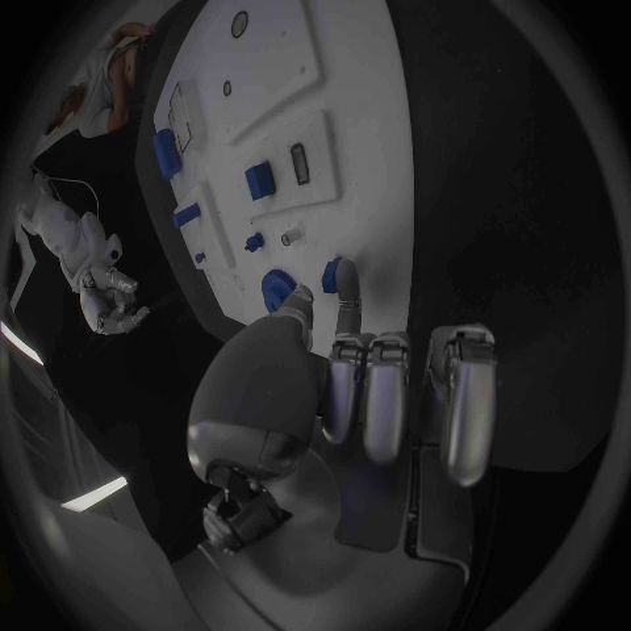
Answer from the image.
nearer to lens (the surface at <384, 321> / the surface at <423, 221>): The surface at <423, 221>.
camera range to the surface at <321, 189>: 118 millimeters.
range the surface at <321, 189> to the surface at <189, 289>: 586 millimeters.
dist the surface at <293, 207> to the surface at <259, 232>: 69 millimeters.
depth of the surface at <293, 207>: 139 millimeters.
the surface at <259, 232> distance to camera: 189 millimeters.
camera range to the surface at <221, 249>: 229 millimeters.
